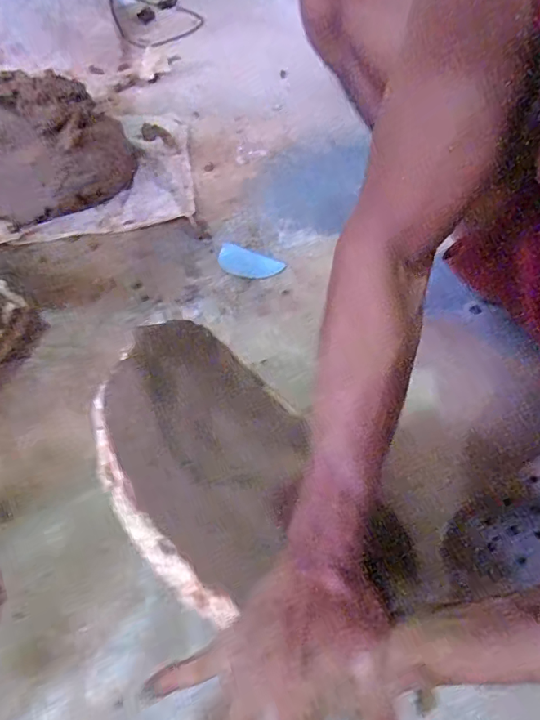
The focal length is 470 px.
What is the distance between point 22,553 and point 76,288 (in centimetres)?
40.1

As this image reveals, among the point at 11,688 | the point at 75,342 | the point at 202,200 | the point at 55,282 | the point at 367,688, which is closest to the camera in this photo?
the point at 367,688

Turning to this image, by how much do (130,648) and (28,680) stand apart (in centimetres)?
9.2

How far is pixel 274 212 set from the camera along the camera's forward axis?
845mm

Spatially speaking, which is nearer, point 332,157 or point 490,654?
point 490,654

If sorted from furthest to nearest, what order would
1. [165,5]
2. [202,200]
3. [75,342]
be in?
[165,5]
[202,200]
[75,342]

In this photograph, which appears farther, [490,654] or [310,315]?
[310,315]

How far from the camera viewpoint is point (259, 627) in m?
0.326

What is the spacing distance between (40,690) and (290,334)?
1.517ft

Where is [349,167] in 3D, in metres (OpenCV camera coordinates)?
(0.155, -0.379, 0.911)

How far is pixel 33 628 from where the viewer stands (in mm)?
447

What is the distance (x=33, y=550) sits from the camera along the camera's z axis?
0.488 metres

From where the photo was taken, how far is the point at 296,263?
29.18 inches

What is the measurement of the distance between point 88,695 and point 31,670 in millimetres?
59

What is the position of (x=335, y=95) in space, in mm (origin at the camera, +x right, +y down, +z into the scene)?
(148, -601, 1047)

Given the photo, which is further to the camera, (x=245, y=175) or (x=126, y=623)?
(x=245, y=175)

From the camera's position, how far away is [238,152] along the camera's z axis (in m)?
0.983

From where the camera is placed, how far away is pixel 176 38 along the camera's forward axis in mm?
1428

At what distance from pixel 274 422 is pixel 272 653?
0.734ft

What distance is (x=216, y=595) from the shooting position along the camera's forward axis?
0.404 meters

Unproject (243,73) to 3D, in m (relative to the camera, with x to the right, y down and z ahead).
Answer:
(-0.077, -0.824, 1.319)

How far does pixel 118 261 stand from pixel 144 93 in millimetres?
682

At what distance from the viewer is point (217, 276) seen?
743 millimetres
